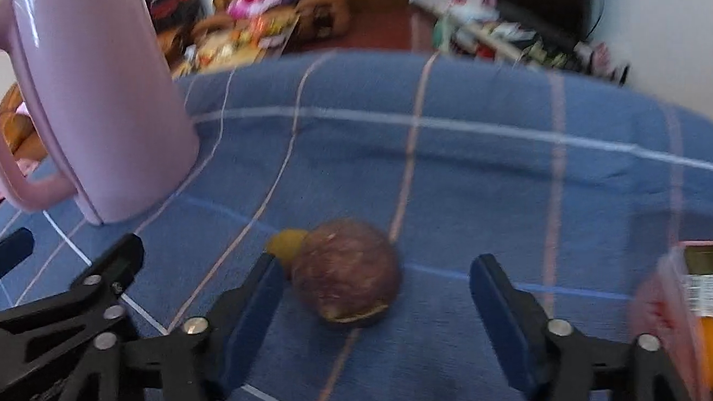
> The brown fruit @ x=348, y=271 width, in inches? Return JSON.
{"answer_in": 1.8}
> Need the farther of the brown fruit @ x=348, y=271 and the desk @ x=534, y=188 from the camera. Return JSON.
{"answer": "desk"}
